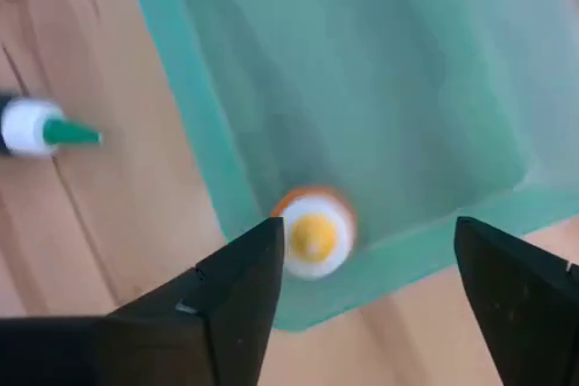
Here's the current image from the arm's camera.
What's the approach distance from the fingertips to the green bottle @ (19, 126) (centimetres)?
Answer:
about 8.6 centimetres
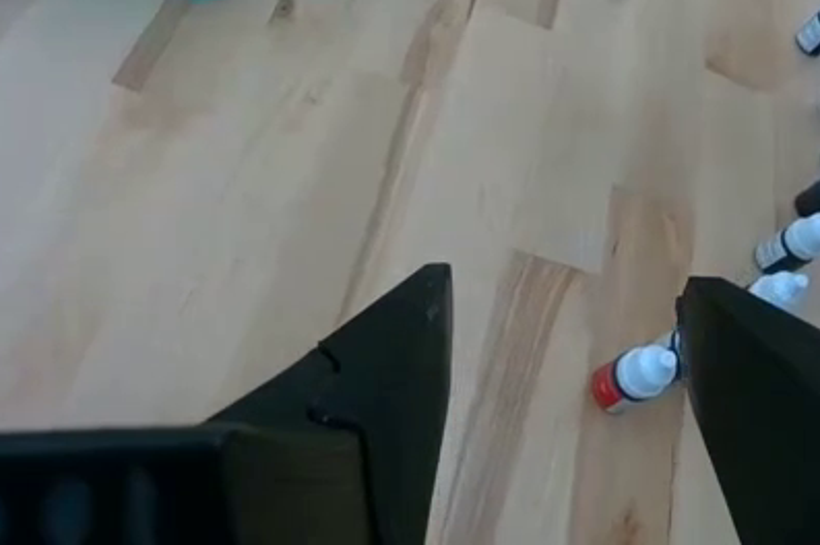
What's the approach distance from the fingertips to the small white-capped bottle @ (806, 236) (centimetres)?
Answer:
about 16.7 centimetres
